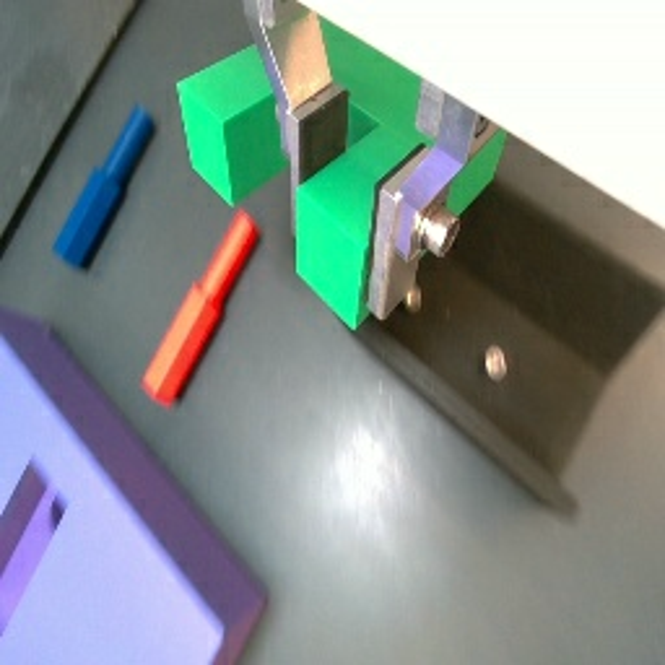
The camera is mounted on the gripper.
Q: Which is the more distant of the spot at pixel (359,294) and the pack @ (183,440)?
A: Not in view
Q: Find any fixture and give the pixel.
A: (533,351)
